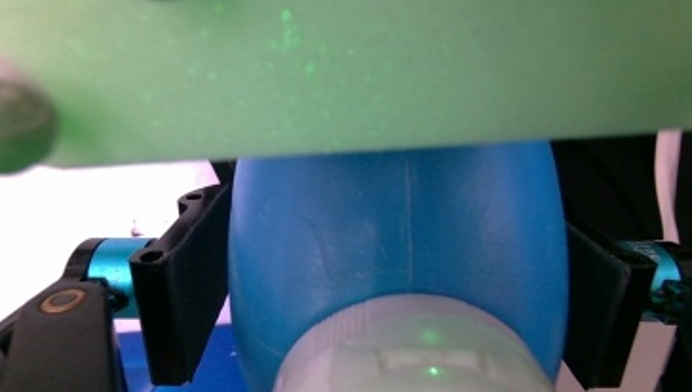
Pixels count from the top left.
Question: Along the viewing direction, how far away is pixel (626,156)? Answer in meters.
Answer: About 0.348 m

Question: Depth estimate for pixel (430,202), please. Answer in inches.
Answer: About 2.6 in

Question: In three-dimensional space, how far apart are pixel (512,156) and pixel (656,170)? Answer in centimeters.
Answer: About 35.3 cm

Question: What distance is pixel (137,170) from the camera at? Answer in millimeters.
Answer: About 273 mm

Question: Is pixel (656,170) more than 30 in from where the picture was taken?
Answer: No

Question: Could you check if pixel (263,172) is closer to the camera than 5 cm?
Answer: No

